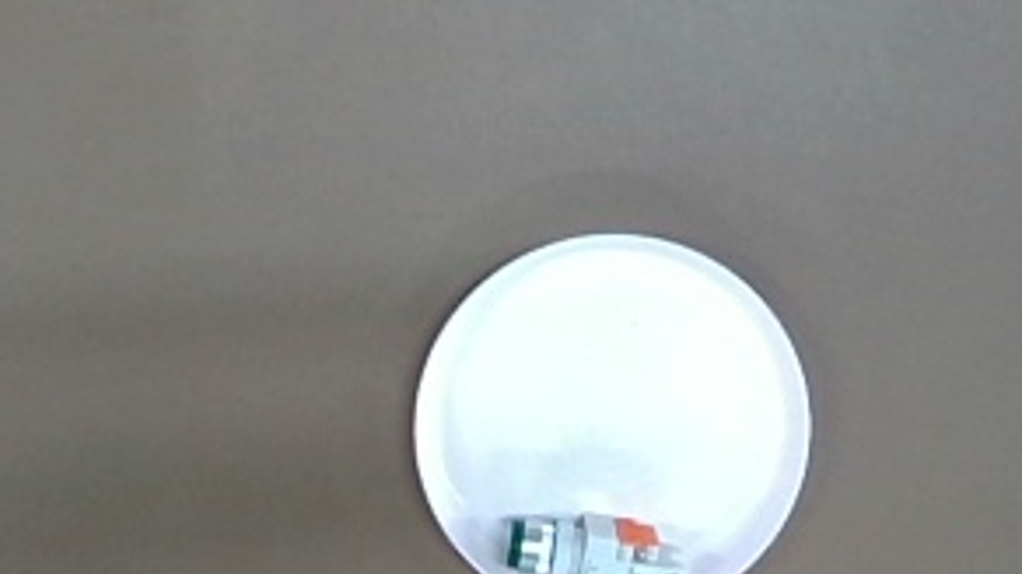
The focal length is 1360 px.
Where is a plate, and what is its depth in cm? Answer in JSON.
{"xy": [610, 376], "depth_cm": 64.4}
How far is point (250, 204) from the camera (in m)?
0.645
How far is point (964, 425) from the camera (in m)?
0.646
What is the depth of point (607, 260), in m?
0.636
